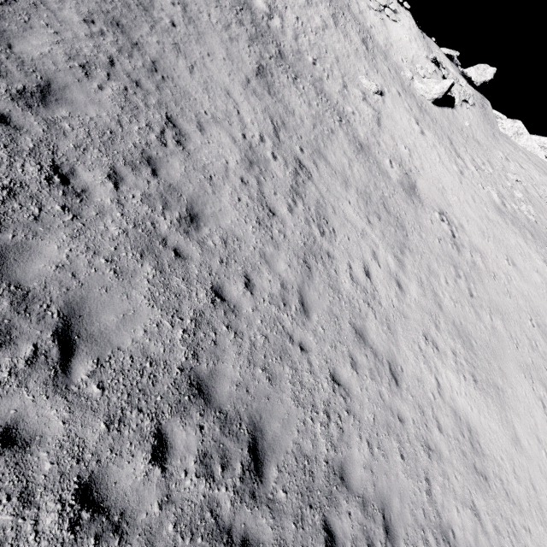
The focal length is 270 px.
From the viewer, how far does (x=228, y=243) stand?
7703 mm

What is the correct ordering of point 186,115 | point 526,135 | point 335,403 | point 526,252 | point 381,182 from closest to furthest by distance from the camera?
point 335,403 → point 186,115 → point 381,182 → point 526,252 → point 526,135

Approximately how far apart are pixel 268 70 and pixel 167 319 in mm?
14831

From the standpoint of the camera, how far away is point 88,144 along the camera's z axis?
637 centimetres

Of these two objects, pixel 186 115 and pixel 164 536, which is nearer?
pixel 164 536

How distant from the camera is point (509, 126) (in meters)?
39.4

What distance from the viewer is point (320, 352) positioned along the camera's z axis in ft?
25.8

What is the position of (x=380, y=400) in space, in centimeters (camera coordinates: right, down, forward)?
(330, 390, 841)

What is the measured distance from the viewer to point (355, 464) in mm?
6871

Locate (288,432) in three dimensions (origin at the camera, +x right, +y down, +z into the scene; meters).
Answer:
(0.34, 3.59, 6.20)

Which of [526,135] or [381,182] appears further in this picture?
[526,135]

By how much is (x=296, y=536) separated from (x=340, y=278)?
283 inches

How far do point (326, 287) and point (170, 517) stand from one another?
22.9 ft

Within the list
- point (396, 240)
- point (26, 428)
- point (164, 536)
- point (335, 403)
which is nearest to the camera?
point (26, 428)

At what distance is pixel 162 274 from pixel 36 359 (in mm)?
2557

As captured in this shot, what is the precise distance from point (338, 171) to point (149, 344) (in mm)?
12347

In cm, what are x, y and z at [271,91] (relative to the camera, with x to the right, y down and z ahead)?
(-11, -913, 1374)

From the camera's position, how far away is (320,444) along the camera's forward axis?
6.56m

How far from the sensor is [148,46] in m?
9.48

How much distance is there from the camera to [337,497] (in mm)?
6195

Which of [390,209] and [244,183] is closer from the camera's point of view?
[244,183]

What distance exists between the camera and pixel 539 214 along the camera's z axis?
25.4 meters

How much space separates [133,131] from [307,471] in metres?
9.48
